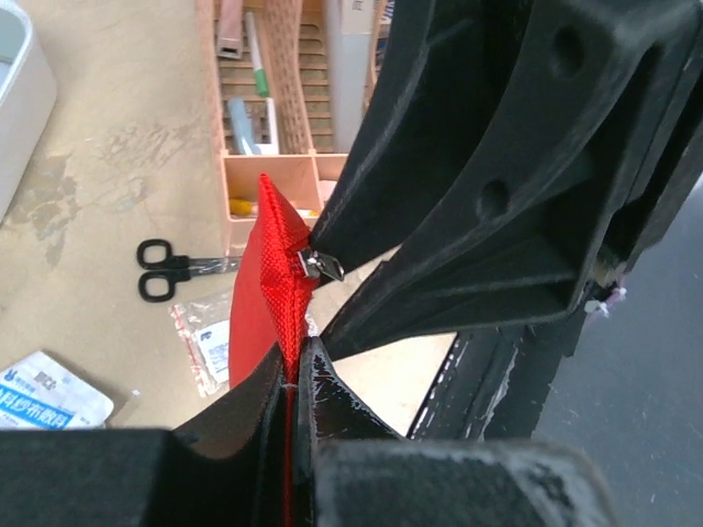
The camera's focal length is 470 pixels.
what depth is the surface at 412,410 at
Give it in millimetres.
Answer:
468 millimetres, roughly.
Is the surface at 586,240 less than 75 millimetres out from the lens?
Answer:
Nope.
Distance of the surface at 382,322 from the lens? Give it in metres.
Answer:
I'd estimate 0.146 metres.
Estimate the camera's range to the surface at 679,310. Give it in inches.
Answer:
Depth: 23.7 inches.
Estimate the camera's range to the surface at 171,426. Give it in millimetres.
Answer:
Maybe 399 millimetres.
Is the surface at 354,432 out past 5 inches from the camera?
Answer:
Nope.
